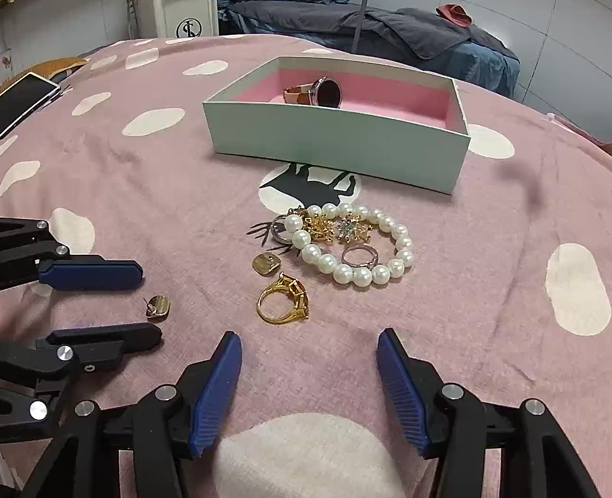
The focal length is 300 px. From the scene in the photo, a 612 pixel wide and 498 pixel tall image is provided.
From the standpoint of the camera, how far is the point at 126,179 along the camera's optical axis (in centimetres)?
20.5

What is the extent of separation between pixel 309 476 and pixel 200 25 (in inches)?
64.55

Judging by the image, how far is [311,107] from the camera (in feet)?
0.596

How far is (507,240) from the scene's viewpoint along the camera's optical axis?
160mm

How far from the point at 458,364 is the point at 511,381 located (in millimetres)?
30

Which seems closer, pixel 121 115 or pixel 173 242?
pixel 173 242

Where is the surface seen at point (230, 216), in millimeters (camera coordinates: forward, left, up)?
(184, 48, 21)

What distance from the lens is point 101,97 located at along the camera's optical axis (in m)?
0.335

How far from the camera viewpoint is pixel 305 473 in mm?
79

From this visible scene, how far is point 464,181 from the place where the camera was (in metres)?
0.203

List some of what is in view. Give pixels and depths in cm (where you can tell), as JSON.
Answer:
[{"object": "pearl bracelet", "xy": [354, 247]}, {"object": "pink blanket", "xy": [480, 271], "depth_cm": 14.6}, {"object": "tablet", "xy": [7, 109]}, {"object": "watch", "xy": [319, 93], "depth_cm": 25.5}, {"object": "gold ring", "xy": [282, 305]}, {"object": "open pale green box", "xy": [340, 145], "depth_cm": 19.7}]

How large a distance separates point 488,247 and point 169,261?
0.622 feet

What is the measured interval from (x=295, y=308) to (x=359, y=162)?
120 mm

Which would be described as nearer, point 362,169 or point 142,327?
point 142,327

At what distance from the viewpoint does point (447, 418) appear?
0.065m

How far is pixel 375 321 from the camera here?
5.12 inches

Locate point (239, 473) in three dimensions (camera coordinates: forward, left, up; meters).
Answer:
(0.077, 0.023, -0.075)
